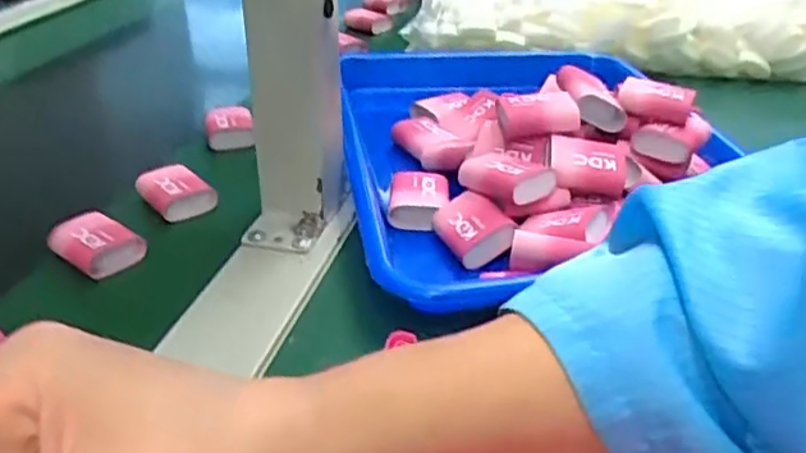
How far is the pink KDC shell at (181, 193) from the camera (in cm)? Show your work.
Edges: (151, 170), (199, 215)
Physical size: about 4.0 cm
Apparent size = sqrt((199 - 151)^2 + (215 - 170)^2) = 66 px
Focal length: about 760 px
Distance = focal length * physical size / apparent size = 760 * 4.0 / 66 = 46.1 cm
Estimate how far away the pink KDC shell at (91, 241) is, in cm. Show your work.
Edges: (61, 222), (129, 267)
Physical size: about 4.4 cm
Apparent size = sqrt((129 - 61)^2 + (267 - 222)^2) = 82 px
Distance = focal length * physical size / apparent size = 760 * 4.4 / 82 = 40.8 cm
